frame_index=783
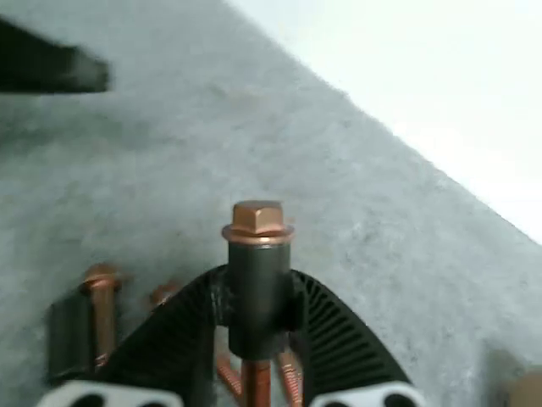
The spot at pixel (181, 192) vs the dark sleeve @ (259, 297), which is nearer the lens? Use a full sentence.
Of the spot at pixel (181, 192) and the dark sleeve @ (259, 297), the one in front from the camera's view is the dark sleeve @ (259, 297).

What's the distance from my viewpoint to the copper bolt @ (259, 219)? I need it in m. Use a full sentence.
The estimated depth of the copper bolt @ (259, 219) from the camera is 0.10 m.

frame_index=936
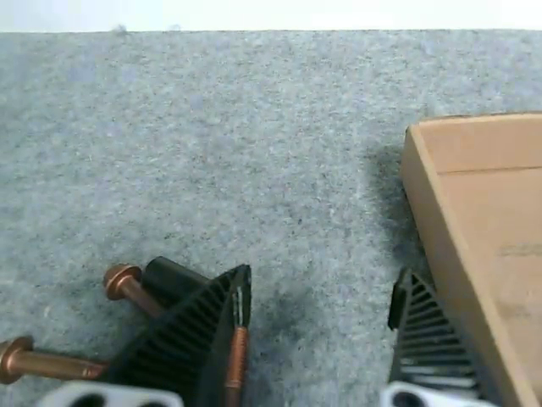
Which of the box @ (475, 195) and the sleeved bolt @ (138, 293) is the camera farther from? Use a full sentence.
As for the box @ (475, 195) and the sleeved bolt @ (138, 293), the farther away is the box.

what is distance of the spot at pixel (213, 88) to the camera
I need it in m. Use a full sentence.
Measured from the camera, the spot at pixel (213, 88) is 0.33 m away.

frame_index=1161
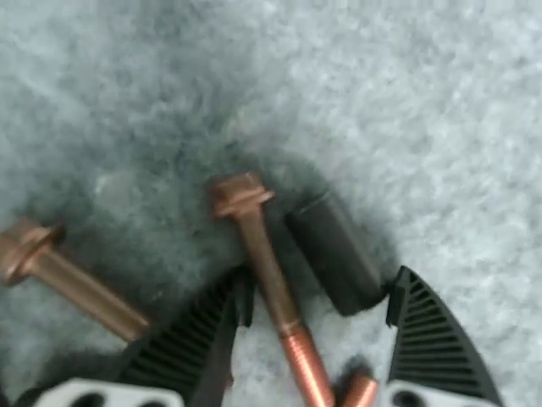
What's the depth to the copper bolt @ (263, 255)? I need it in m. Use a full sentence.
Relative to the camera, the copper bolt @ (263, 255) sits at a depth of 0.11 m.

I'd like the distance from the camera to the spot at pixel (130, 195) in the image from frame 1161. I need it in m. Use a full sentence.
The distance from the camera to the spot at pixel (130, 195) in the image from frame 1161 is 0.11 m.

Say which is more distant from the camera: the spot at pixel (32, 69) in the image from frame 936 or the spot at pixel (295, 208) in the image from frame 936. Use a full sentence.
Of the pair the spot at pixel (32, 69) in the image from frame 936 and the spot at pixel (295, 208) in the image from frame 936, the one farther out is the spot at pixel (32, 69) in the image from frame 936.

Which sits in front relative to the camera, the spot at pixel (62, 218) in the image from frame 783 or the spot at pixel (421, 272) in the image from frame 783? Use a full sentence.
From the camera's viewpoint, the closer of the spot at pixel (62, 218) in the image from frame 783 and the spot at pixel (421, 272) in the image from frame 783 is the spot at pixel (62, 218) in the image from frame 783.

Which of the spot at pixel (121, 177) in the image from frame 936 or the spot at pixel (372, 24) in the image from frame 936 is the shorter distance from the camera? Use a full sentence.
Comparing how far the spot at pixel (121, 177) in the image from frame 936 and the spot at pixel (372, 24) in the image from frame 936 are from the camera, the nearer is the spot at pixel (121, 177) in the image from frame 936.

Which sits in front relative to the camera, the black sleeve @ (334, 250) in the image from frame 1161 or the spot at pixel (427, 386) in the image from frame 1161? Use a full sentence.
Between the black sleeve @ (334, 250) in the image from frame 1161 and the spot at pixel (427, 386) in the image from frame 1161, the one more in the foreground is the spot at pixel (427, 386) in the image from frame 1161.

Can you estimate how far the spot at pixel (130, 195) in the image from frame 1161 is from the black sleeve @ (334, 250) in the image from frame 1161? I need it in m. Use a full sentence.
distance from the black sleeve @ (334, 250) in the image from frame 1161 to the spot at pixel (130, 195) in the image from frame 1161 is roughly 0.06 m

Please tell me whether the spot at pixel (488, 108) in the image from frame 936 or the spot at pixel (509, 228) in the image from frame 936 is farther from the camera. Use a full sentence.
From the camera's viewpoint, the farther of the spot at pixel (488, 108) in the image from frame 936 and the spot at pixel (509, 228) in the image from frame 936 is the spot at pixel (488, 108) in the image from frame 936.

